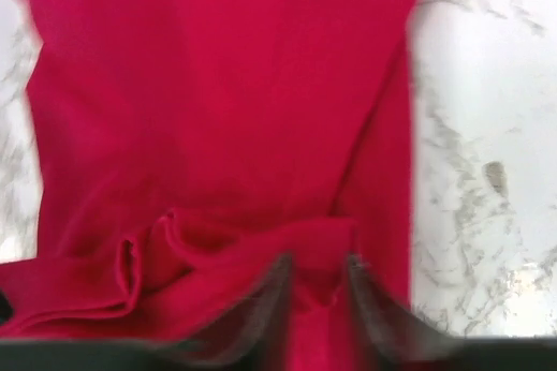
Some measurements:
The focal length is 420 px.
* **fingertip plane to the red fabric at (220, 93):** 8.8 centimeters
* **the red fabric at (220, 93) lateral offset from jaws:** left by 4.6 centimeters
